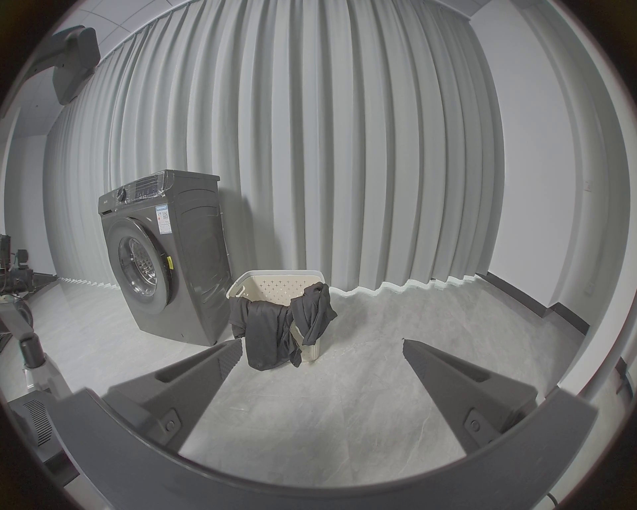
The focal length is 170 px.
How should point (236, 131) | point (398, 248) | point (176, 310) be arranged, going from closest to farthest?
point (176, 310)
point (236, 131)
point (398, 248)

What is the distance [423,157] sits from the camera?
97.1 cm

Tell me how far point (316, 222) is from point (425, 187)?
80.8 centimetres

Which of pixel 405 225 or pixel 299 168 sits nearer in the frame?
pixel 299 168

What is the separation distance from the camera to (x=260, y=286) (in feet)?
2.703

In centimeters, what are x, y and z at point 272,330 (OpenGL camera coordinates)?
(-16.3, -26.7, -56.9)

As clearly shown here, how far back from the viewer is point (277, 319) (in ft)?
1.848

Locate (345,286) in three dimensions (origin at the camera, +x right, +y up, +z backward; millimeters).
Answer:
(189, -223, -1212)

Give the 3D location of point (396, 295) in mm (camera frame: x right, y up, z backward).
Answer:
(566, -297, -1180)

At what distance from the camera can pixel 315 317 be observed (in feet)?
1.795

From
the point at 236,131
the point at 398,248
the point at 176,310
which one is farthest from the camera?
the point at 398,248

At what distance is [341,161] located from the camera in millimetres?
978

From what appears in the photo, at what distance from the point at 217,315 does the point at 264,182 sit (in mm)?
819

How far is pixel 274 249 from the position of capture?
3.821 feet

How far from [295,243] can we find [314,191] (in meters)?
0.348

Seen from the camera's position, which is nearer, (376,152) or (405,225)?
(376,152)

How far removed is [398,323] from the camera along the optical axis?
2.970 feet

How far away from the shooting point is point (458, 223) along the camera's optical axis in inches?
42.82

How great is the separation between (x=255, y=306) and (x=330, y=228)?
2.362 feet

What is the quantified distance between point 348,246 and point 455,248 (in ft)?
2.928

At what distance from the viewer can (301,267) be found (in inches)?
46.39

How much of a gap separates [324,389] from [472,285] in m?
1.533

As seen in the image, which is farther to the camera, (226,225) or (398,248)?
(398,248)
